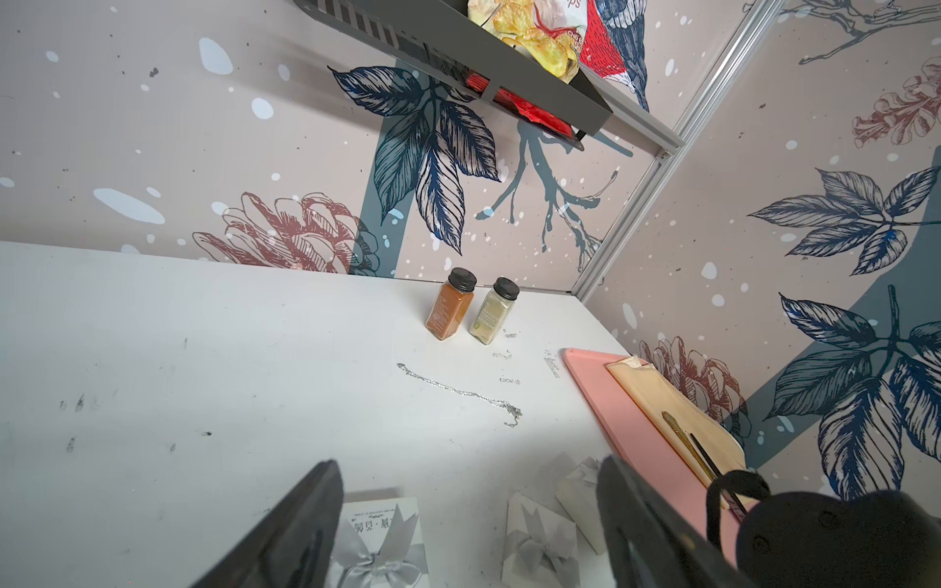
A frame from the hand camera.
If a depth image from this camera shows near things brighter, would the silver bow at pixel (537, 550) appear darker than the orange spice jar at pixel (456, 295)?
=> No.
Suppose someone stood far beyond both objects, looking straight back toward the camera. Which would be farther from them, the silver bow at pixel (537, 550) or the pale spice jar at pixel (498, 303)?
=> The silver bow.
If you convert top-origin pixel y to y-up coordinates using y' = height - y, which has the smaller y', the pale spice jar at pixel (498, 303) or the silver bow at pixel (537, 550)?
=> The silver bow.
